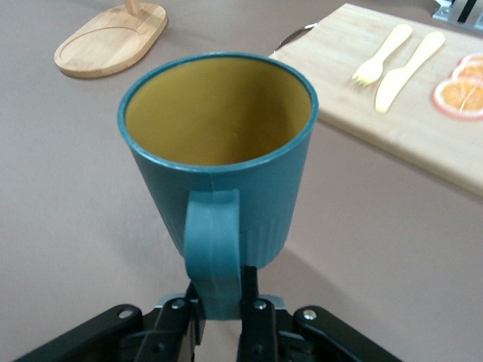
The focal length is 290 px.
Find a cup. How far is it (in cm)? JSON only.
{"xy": [216, 124], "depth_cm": 16.5}
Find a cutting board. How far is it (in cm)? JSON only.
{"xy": [443, 145], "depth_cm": 27.2}
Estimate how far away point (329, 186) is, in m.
0.27
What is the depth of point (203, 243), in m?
0.09
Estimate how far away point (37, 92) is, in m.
0.39
